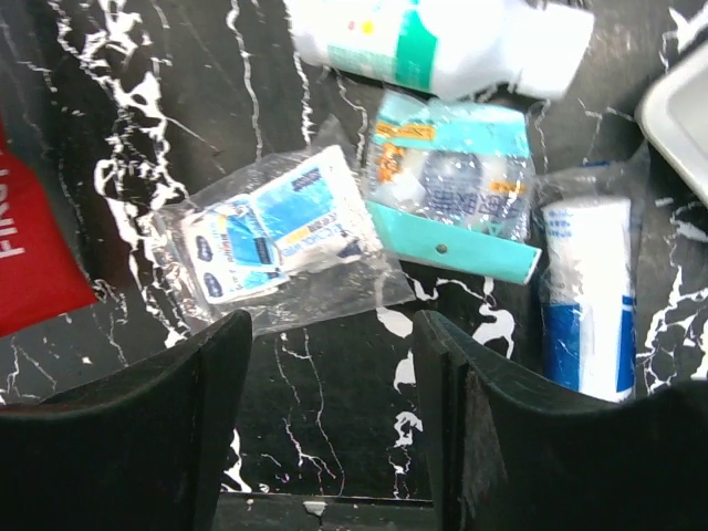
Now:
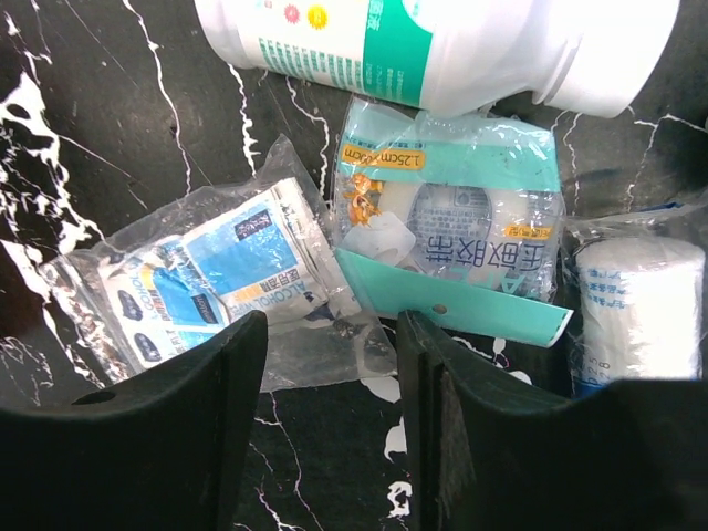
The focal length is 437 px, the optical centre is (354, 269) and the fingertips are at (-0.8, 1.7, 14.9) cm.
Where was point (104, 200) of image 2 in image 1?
[193, 167]
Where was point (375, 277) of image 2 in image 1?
[395, 222]
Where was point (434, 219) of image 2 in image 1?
[439, 178]
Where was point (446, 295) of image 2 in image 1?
[447, 238]
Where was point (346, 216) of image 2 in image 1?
[375, 177]
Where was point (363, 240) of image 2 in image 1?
[387, 194]
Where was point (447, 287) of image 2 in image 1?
[448, 231]
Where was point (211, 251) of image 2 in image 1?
[273, 200]
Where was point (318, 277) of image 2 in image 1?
[352, 219]
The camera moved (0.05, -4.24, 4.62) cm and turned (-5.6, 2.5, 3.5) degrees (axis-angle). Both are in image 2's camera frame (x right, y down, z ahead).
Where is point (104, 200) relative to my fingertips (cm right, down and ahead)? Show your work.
Same point in image 1: (193, 167)
Lens distortion: small
With the camera's turn undone = (193, 167) rotated by (5.6, -2.5, -3.5) degrees = (159, 130)
Parallax in y = 130 - 200 = -70 px
Pixels from centre = 130 - 269 = -139 px
Depth = (focal length * move down - pixels from centre * move ahead) / parallax = (437 * (-4.24) - (-139) * 4.62) / (-70) = (-1852.88 - (-642.18)) / (-70) = -1210.7 / (-70) = 17.3 cm
Right of the camera = (x - centre x) * depth / focal length = (104 - 354) * 17.3 / 437 = -9.9 cm
Down from the camera = (y - centre y) * depth / focal length = (200 - 269) * 17.3 / 437 = -2.7 cm
From the fingertips = (right, down, depth) - fingertips = (-9.9, -2.7, 17.3) - (-0.8, 1.7, 14.9) = (-9.1, -4.4, 2.4) cm
Between the fingers? no
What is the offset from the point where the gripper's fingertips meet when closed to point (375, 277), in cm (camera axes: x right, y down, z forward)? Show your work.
Same point in image 1: (395, 222)
Lens distortion: small
With the camera's turn undone = (395, 222) rotated by (5.6, -2.5, -3.5) degrees = (372, 177)
Parallax in y = 177 - 277 = -100 px
Pixels from centre = 177 - 269 = -92 px
Depth = (focal length * move down - pixels from centre * move ahead) / parallax = (437 * (-4.24) - (-92) * 4.62) / (-100) = (-1852.88 - (-425.04)) / (-100) = -1427.84 / (-100) = 14.3 cm
Right of the camera = (x - centre x) * depth / focal length = (375 - 354) * 14.3 / 437 = 0.7 cm
Down from the camera = (y - centre y) * depth / focal length = (277 - 269) * 14.3 / 437 = 0.3 cm
From the fingertips = (right, down, depth) - fingertips = (0.7, 0.3, 14.3) - (-0.8, 1.7, 14.9) = (1.5, -1.4, -0.6) cm
Between the fingers? maybe
